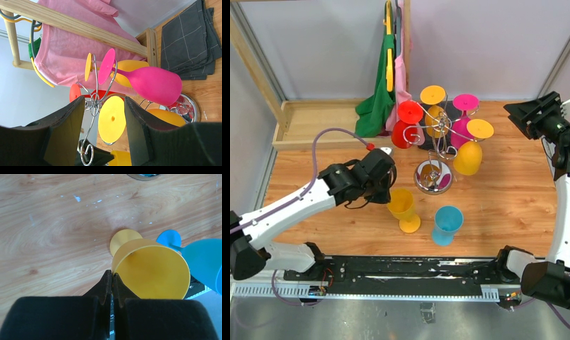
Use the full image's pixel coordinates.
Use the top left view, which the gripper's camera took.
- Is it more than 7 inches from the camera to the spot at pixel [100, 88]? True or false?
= True
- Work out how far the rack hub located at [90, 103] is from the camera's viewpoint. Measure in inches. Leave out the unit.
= 12.3
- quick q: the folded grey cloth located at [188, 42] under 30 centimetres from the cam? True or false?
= False
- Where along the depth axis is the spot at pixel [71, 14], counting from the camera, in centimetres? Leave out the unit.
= 46.7
